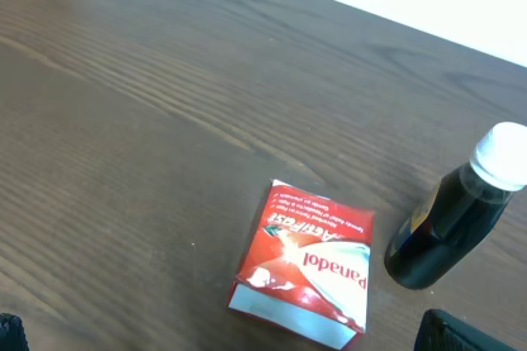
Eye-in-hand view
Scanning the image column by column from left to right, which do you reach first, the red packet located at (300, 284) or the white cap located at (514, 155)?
the red packet

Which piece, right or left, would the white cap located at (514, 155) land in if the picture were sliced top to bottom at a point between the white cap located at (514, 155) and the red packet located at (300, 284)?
right

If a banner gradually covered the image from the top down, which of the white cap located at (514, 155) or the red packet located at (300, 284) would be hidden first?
the white cap

